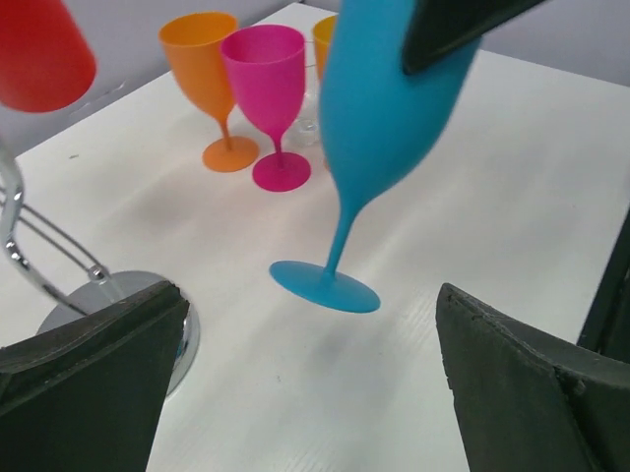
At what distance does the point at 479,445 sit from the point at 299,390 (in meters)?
0.269

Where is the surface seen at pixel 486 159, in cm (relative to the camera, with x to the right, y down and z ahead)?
(21.9, -9.7, 54.0)

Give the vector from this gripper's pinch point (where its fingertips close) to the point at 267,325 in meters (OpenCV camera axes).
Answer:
(-0.042, 0.066, 0.249)

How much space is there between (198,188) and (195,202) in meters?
0.024

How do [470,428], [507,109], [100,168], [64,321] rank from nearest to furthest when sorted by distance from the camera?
[470,428] → [64,321] → [100,168] → [507,109]

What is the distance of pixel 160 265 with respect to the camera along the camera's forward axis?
17.79 inches

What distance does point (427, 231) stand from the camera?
46.6 centimetres

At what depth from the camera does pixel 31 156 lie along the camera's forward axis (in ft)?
1.922

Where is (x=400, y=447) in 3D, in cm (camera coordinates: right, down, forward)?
(6.5, 16.3, 32.3)

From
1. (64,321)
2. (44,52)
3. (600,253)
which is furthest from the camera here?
(600,253)

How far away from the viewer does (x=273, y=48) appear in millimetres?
450

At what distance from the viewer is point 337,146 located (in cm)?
23.5

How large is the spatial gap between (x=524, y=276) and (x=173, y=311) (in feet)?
1.248

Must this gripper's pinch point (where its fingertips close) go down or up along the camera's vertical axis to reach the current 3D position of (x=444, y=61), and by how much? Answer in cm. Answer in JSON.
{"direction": "up", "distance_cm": 10.3}

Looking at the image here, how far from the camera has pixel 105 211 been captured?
1.668ft

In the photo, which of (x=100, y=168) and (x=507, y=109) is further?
(x=507, y=109)

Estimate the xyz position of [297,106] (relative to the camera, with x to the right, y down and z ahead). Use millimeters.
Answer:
(-18, -135, 448)

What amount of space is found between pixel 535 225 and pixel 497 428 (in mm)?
426

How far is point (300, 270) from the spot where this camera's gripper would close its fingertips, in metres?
0.125

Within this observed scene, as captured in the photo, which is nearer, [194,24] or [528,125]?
[194,24]

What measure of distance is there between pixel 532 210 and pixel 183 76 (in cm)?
40.8

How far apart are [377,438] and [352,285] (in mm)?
138

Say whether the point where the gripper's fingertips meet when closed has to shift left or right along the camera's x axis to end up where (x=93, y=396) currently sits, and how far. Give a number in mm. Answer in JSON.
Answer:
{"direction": "left", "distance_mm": 46}

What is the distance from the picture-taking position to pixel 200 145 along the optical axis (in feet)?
1.927

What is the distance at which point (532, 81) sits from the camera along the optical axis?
25.76 inches

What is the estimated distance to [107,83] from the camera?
0.675 m

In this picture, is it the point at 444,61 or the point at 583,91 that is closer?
the point at 444,61
